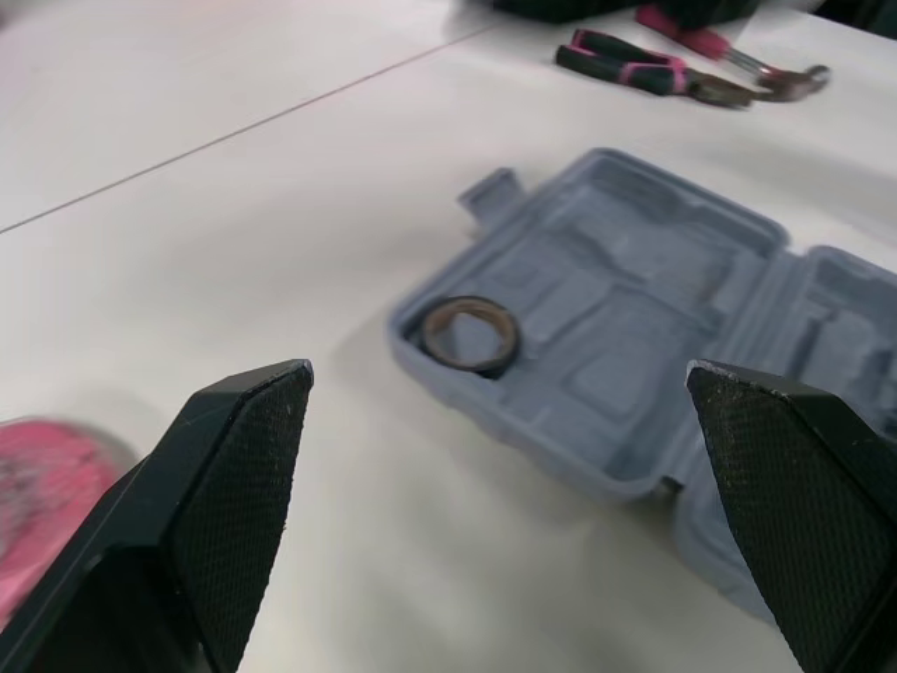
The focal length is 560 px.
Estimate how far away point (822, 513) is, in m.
0.066
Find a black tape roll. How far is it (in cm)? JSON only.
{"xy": [443, 311], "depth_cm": 24.1}
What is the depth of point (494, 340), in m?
0.236
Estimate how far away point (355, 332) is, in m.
0.241
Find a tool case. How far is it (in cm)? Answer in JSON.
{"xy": [631, 274], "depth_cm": 27.3}
